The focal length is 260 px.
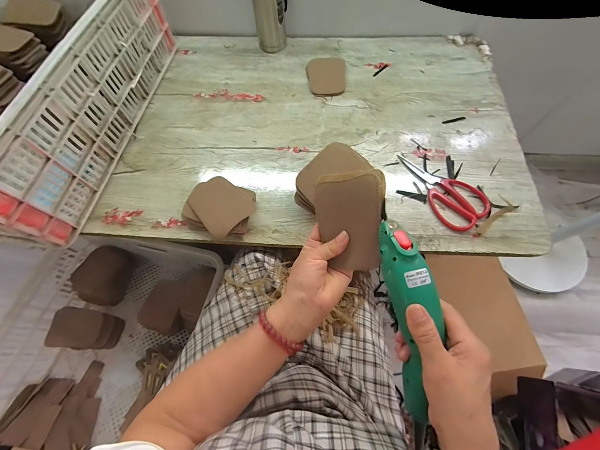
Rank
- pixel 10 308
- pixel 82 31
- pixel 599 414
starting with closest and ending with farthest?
pixel 82 31
pixel 10 308
pixel 599 414

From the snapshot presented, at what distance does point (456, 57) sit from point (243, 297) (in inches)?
30.77

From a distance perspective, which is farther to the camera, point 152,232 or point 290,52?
point 290,52

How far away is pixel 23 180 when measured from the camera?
385 millimetres

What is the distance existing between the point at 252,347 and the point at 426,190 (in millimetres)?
419

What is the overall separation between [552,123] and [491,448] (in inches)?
46.91

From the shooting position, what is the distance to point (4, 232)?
44.3cm

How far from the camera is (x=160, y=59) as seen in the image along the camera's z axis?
66.6 cm

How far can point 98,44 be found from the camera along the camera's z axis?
0.479m

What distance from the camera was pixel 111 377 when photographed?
0.683 metres

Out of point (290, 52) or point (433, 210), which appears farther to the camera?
point (290, 52)

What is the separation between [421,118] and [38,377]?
1153 mm

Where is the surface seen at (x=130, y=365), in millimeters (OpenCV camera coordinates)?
(-459, 381, 695)

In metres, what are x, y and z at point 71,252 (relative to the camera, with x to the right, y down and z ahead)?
(-0.617, 0.073, 0.693)

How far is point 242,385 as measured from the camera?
282 millimetres

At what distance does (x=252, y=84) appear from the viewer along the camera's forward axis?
64.2cm

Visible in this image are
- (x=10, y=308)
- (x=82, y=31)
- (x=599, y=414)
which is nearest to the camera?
(x=82, y=31)

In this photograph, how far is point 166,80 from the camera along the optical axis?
2.171 feet

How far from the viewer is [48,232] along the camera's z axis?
41.9 centimetres

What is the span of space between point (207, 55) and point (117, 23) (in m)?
0.226

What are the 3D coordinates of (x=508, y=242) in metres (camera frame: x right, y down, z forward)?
(0.370, 0.031, 0.455)

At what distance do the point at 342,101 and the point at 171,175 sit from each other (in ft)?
1.394

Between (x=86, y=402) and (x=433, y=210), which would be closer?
(x=433, y=210)
